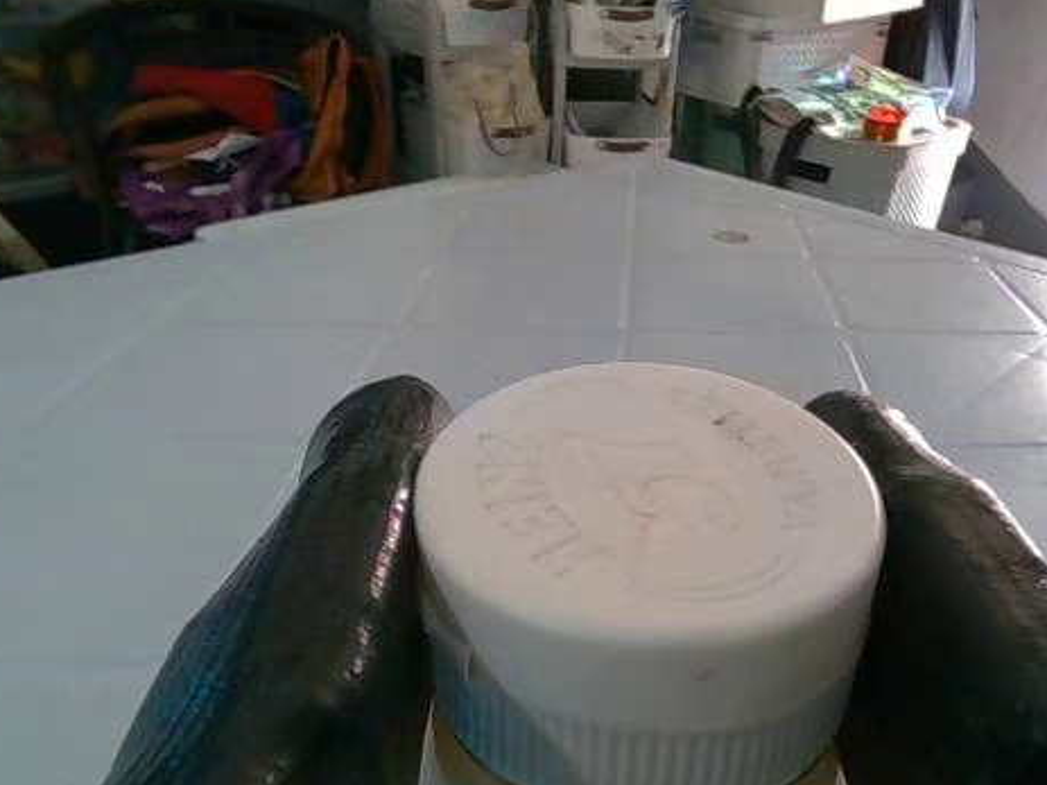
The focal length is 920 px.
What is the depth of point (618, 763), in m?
0.064
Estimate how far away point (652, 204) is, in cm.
63.4
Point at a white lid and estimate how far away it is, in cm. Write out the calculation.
Pixel: (652, 539)
Edge pixels: (430, 591), (869, 591)
Apparent size = 869 - 430 = 439 px
Actual size ≈ 3.1 cm
Depth = focal length × actual size / apparent size = 920 × 3.1 / 439 = 6.5 cm
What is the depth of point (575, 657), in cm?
6.1
